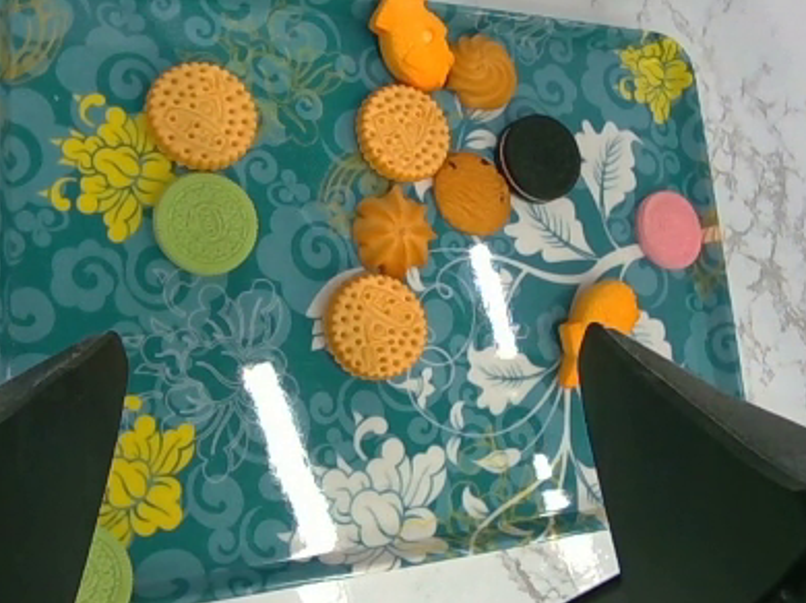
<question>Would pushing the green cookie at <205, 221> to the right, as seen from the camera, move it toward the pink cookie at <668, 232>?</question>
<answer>yes</answer>
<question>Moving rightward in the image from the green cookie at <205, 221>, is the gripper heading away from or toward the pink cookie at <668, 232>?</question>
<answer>toward</answer>
